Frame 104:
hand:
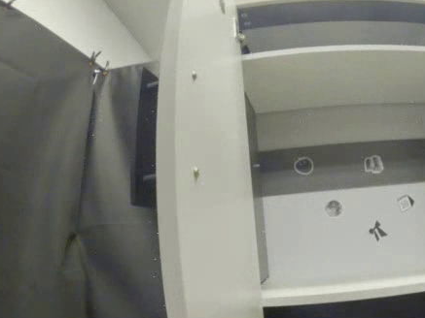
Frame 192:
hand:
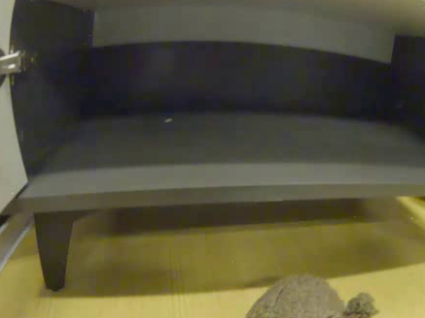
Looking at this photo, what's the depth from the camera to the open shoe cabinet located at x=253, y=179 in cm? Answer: 21.5 centimeters
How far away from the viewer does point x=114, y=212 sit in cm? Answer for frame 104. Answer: 101.8 centimeters
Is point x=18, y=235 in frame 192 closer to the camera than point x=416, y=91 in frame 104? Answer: yes
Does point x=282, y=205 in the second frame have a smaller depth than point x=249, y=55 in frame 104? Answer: yes
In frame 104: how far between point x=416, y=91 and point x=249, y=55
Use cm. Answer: 40.5 centimeters
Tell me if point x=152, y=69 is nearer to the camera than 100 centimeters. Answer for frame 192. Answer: yes
